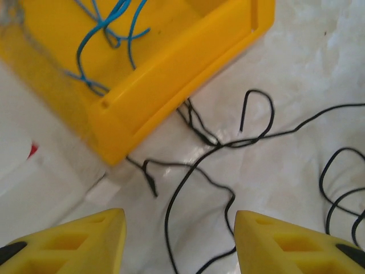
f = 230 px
Operator: quick q: the point at x=56, y=135 under 0.038 m from the cam?
Robot: no
Operator: please estimate depth for the yellow bin at x=172, y=85
I need it in metres.
Robot: Its depth is about 0.100 m.
Operator: Let me know the depth of the point at x=261, y=123. I need it in metres.
Robot: Looks like 0.147 m.
Operator: Distance between the yellow bin at x=172, y=85 and the point at x=262, y=61 please
I need it in metres.
Robot: That's roughly 0.089 m.
